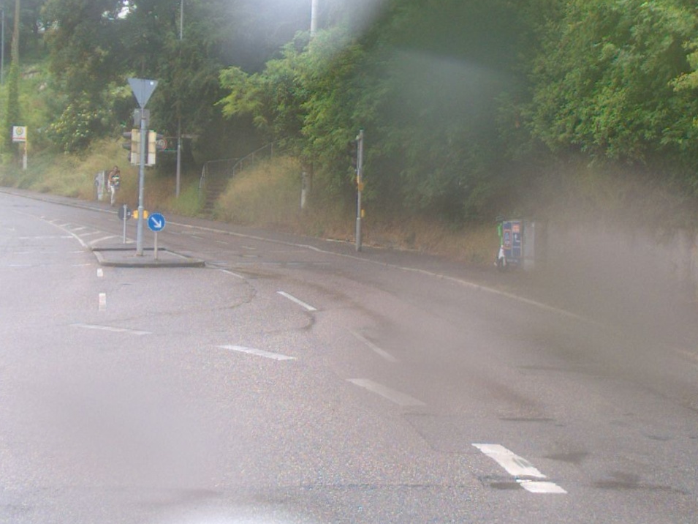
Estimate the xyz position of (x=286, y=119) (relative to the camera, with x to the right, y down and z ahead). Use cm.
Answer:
(-215, -469, 4079)

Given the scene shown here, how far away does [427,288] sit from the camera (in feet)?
75.0

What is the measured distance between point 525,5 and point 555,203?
4189 mm

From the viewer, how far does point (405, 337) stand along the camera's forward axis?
15.4m

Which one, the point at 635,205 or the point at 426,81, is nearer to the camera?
the point at 635,205

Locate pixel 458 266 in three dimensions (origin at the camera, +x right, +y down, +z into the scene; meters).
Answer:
(2.58, 0.11, 27.73)

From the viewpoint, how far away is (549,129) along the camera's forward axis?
2246 centimetres

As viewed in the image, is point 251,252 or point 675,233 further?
point 251,252

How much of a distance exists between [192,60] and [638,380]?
41.3 metres

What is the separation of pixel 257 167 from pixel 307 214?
702cm

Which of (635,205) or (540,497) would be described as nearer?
(540,497)

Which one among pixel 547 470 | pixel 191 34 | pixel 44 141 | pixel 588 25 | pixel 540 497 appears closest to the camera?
pixel 540 497

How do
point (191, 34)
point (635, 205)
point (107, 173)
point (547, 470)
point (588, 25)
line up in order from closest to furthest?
point (547, 470)
point (588, 25)
point (635, 205)
point (191, 34)
point (107, 173)

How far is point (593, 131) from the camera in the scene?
20407mm

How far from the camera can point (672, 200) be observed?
20.7 meters

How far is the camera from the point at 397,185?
114 ft

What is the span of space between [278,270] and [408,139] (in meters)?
8.62

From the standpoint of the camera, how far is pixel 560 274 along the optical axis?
25.4 meters

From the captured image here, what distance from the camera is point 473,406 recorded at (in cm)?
1004

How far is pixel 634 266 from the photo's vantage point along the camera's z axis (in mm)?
22370

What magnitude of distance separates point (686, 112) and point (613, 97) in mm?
1246

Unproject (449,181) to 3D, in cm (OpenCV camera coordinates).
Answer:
(274, -210, 3218)

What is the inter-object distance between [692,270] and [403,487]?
13980 millimetres
